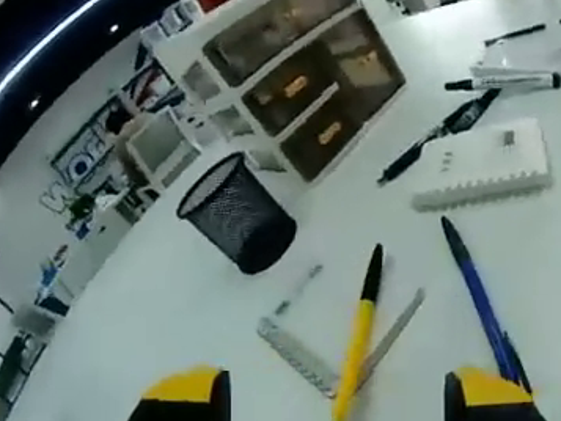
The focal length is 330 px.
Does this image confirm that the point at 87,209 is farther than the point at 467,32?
Yes

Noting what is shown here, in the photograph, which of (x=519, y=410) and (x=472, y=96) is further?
(x=472, y=96)

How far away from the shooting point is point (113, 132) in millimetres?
2460

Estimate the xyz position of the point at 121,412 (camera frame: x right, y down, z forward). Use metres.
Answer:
(-0.207, 0.241, 0.318)

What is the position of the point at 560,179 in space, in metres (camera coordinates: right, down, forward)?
(0.193, -0.023, 0.170)

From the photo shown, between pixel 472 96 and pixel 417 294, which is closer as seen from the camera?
pixel 417 294

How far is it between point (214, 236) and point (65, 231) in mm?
5471

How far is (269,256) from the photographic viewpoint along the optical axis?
33.2cm

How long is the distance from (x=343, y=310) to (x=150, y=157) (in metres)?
2.262

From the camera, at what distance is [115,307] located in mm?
590

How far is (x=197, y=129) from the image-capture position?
2.678 m

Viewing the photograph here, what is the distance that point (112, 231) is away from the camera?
8.435 feet

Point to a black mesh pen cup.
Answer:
(238, 211)

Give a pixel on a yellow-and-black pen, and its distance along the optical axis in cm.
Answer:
[355, 344], 18.0 cm

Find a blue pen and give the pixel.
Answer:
(476, 297)

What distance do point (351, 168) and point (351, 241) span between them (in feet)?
0.384

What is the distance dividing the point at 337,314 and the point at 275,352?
0.063 metres

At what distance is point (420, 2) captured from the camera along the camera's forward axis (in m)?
3.394

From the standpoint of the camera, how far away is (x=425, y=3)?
3.386 meters

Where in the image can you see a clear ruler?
[392,333]

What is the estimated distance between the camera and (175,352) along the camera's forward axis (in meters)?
0.334
